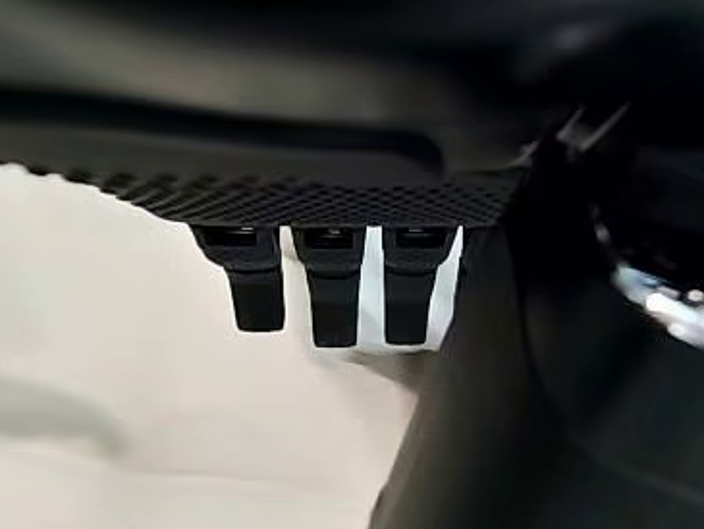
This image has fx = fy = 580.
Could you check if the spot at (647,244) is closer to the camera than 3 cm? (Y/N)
N
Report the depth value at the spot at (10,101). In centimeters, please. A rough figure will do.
7 cm
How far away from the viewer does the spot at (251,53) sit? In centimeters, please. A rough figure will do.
6 cm
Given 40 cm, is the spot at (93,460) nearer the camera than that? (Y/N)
Y
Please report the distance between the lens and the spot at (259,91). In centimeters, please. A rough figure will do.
6 cm
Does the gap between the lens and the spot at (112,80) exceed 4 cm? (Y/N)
Y
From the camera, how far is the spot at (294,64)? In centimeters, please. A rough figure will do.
6 cm
